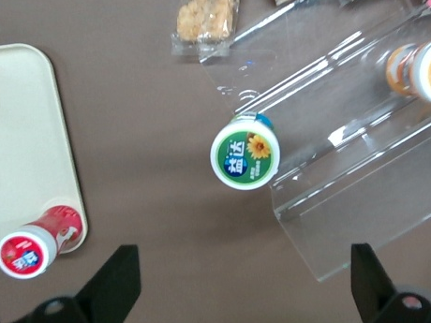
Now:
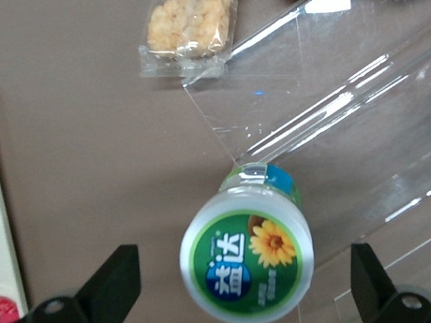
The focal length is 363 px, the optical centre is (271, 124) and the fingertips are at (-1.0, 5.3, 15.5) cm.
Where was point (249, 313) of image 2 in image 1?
[245, 182]
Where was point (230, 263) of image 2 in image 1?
[236, 156]
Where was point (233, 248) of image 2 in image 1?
[238, 148]
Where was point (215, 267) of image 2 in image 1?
[229, 158]
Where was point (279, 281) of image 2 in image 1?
[261, 166]
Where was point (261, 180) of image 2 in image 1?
[253, 118]
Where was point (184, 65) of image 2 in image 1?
[201, 47]
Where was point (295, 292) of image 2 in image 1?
[269, 173]
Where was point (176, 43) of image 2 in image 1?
[197, 33]
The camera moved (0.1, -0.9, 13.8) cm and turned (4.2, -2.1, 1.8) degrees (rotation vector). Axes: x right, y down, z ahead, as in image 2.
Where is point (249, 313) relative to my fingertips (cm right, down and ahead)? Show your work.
In image 1: (245, 182)
Lens distortion: small
Without the rotation = (245, 182) rotated by (-4.2, 2.1, -1.8) degrees = (260, 210)
Parallax in y = 210 - 313 = -103 px
Pixels from centre = 210 - 124 = 86 px
Depth = (focal length * move down - pixels from centre * move ahead) / parallax = (363 * (-0.9) - 86 * 13.8) / (-103) = (-326.7 - 1186.8) / (-103) = -1513.5 / (-103) = 14.7 cm
Right of the camera = (x - centre x) * depth / focal length = (249 - 271) * 14.7 / 363 = -0.9 cm
Down from the camera = (y - centre y) * depth / focal length = (313 - 124) * 14.7 / 363 = 7.7 cm
From the fingertips = (right, down, depth) - fingertips = (-0.9, 7.7, 14.7) - (-1.0, 5.3, 15.5) = (0.1, 2.4, -0.8) cm
Between the fingers? no
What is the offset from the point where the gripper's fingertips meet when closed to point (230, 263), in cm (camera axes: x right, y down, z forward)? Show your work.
In image 1: (236, 156)
Lens distortion: small
Without the rotation = (236, 156) rotated by (-4.2, 2.1, -1.8) degrees = (251, 184)
Parallax in y = 184 - 263 = -79 px
Pixels from centre = 184 - 124 = 60 px
Depth = (focal length * move down - pixels from centre * move ahead) / parallax = (363 * (-0.9) - 60 * 13.8) / (-79) = (-326.7 - 828) / (-79) = -1154.7 / (-79) = 14.6 cm
Right of the camera = (x - centre x) * depth / focal length = (230 - 271) * 14.6 / 363 = -1.6 cm
Down from the camera = (y - centre y) * depth / focal length = (263 - 124) * 14.6 / 363 = 5.6 cm
From the fingertips = (right, down, depth) - fingertips = (-1.6, 5.6, 14.6) - (-1.0, 5.3, 15.5) = (-0.6, 0.3, -0.9) cm
Between the fingers? yes
